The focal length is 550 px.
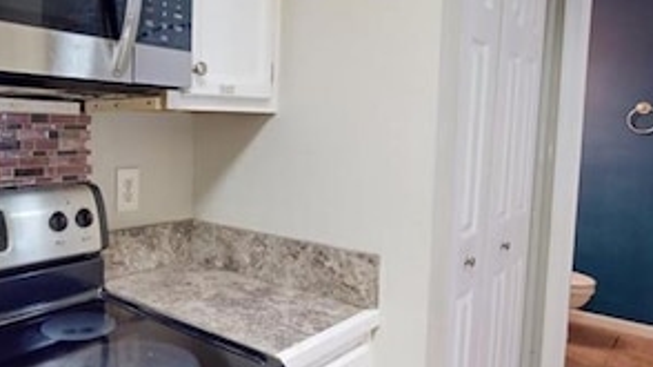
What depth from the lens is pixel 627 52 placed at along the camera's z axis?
3.93 m

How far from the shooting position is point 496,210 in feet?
6.65

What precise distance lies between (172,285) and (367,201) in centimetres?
52

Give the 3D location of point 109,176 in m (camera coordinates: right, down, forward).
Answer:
(-0.56, -0.02, 1.32)

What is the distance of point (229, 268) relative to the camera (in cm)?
151

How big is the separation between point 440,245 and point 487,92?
697 millimetres

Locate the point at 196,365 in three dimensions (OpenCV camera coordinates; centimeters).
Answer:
(-23, 31, 92)

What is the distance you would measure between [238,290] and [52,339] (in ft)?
1.64

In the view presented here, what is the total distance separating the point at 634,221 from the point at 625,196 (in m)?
0.16

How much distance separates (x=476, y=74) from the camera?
1726 millimetres

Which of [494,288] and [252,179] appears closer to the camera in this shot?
[252,179]

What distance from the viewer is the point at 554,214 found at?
2489 mm

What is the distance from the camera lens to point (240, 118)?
1.47 m

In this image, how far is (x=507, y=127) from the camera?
2048mm

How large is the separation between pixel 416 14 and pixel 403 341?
2.31 ft

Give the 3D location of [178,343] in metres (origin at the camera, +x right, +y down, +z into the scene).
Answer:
(-0.28, 0.30, 1.00)

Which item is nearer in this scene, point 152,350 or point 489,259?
point 152,350

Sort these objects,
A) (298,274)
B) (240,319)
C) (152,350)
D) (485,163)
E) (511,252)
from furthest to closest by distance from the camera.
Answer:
1. (511,252)
2. (485,163)
3. (298,274)
4. (240,319)
5. (152,350)

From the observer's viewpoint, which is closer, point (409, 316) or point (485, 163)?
point (409, 316)

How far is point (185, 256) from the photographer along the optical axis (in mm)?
1550

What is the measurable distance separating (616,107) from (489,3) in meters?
2.55

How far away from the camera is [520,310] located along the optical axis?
2.46 meters

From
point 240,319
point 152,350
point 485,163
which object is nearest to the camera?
point 152,350
